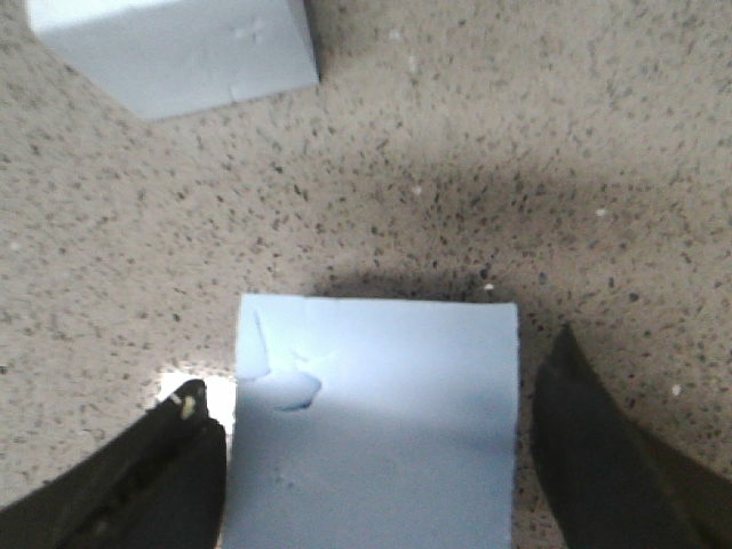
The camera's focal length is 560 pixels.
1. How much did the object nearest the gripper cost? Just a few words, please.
Can't tell from the photo.
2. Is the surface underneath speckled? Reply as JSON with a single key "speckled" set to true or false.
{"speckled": true}
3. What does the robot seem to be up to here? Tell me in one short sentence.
It seems to be picking up or setting down a pale, box-shaped object.
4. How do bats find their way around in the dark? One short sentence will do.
Many bats make high-pitched calls and listen for the echoes.
